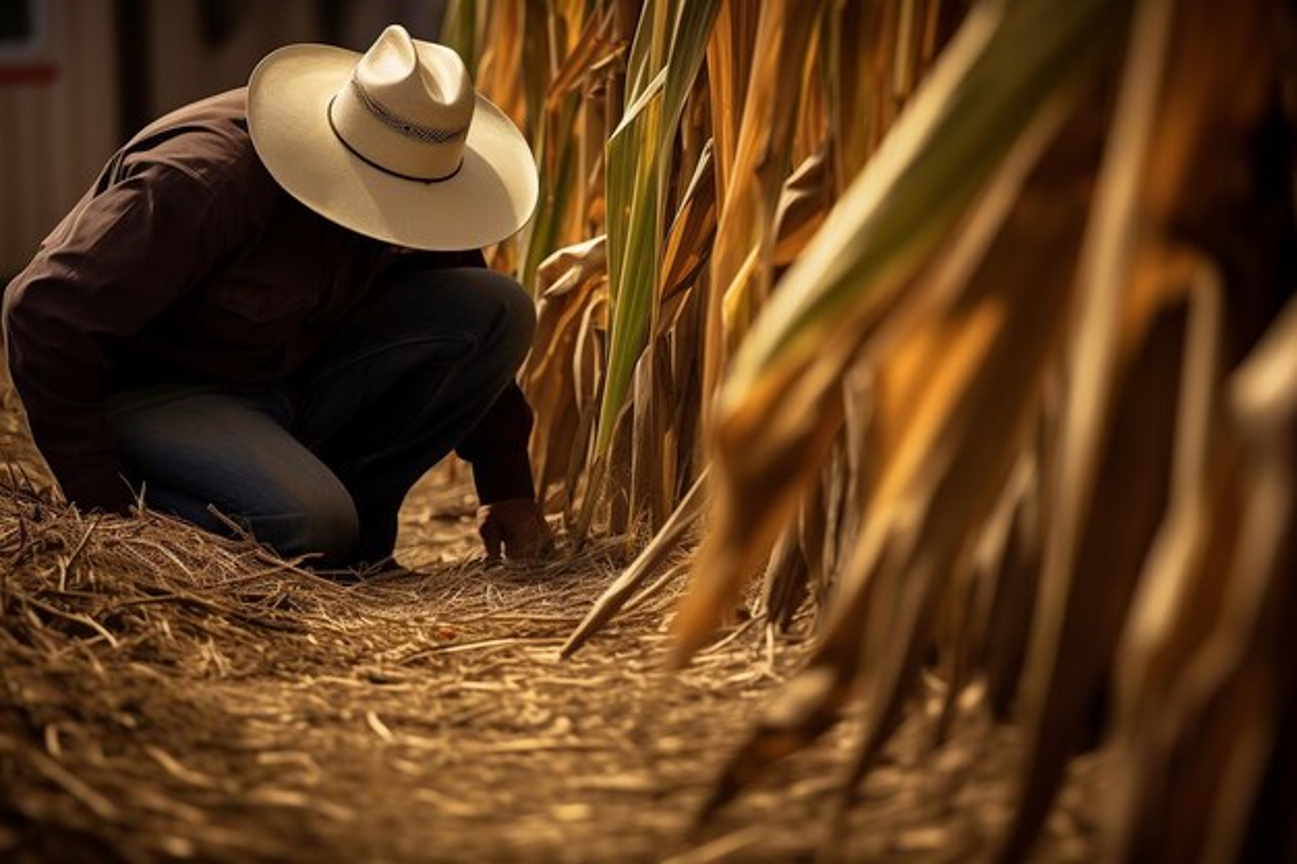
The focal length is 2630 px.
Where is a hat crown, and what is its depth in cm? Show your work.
Pixel: (407, 106)
Endpoints: (384, 32), (429, 179)
Apparent size = √((429 - 384)² + (179 - 32)²) = 154 px
Physical size ≈ 18.7 cm
Depth = focal length × physical size / apparent size = 2630 × 18.7 / 154 = 319.4 cm
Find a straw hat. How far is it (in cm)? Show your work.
Pixel: (392, 144)
Endpoints: (249, 81), (535, 204)
Apparent size = √((535 - 249)² + (204 - 81)²) = 311 px
Physical size ≈ 37.9 cm
Depth = focal length × physical size / apparent size = 2630 × 37.9 / 311 = 320.5 cm
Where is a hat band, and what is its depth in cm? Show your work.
Pixel: (376, 164)
Endpoints: (330, 127), (448, 179)
Apparent size = √((448 - 330)² + (179 - 127)²) = 129 px
Physical size ≈ 15.7 cm
Depth = focal length × physical size / apparent size = 2630 × 15.7 / 129 = 320.1 cm
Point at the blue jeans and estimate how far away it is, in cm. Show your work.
Pixel: (332, 421)
Endpoints: (150, 504), (531, 326)
Apparent size = √((531 - 150)² + (504 - 326)²) = 421 px
Physical size ≈ 54.6 cm
Depth = focal length × physical size / apparent size = 2630 × 54.6 / 421 = 341.1 cm
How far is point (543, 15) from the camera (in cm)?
371.4
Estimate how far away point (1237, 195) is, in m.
2.262
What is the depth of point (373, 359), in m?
3.408
